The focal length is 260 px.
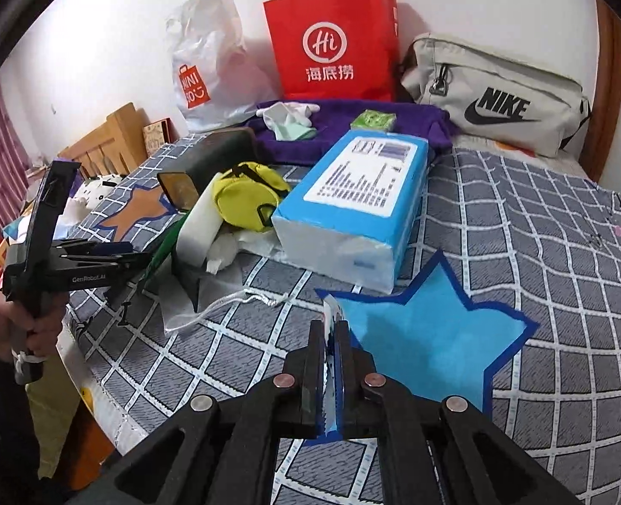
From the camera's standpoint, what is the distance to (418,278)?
7.50 inches

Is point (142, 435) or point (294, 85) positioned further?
point (294, 85)

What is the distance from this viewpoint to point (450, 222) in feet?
0.740

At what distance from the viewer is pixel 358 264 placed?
0.579 ft

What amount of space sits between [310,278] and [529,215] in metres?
0.243

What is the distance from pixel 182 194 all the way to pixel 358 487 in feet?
1.086

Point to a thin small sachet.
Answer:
(331,312)

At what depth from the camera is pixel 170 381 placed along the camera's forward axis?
0.162 m

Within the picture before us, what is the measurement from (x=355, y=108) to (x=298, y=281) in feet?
1.229

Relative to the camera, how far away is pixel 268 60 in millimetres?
519

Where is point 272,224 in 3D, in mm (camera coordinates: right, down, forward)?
(-31, -23, 209)

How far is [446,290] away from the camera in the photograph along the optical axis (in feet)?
0.583

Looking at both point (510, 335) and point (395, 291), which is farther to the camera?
point (395, 291)

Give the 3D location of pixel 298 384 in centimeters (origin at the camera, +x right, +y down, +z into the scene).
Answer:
(-0.4, 4.2, 7.8)

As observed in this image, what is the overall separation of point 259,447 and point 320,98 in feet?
1.775

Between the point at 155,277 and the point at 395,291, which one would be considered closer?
the point at 395,291

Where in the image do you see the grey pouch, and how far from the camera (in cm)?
(501, 94), 28.4 cm

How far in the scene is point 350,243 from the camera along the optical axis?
0.166m

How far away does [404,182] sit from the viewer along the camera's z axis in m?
0.184
